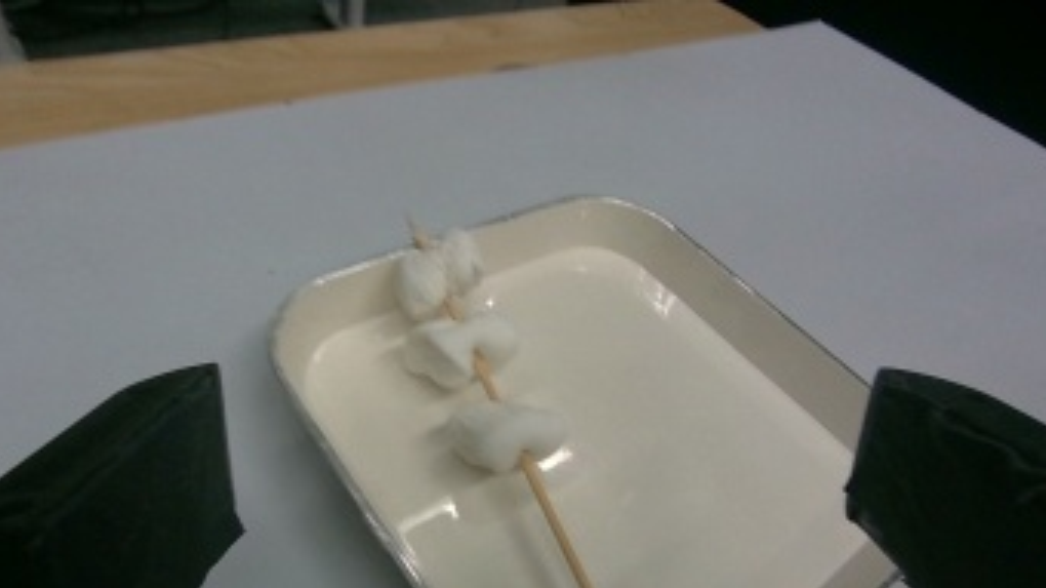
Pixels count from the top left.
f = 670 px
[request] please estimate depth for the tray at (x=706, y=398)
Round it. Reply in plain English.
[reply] The estimated depth of the tray at (x=706, y=398) from the camera is 0.21m.
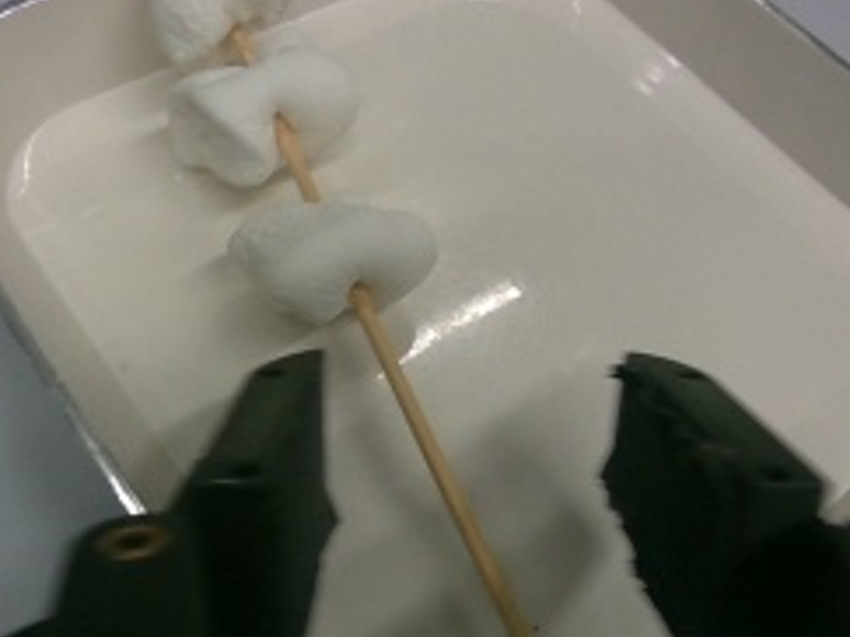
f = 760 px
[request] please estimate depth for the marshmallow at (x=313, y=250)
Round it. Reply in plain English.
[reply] The estimated depth of the marshmallow at (x=313, y=250) from the camera is 0.11m.
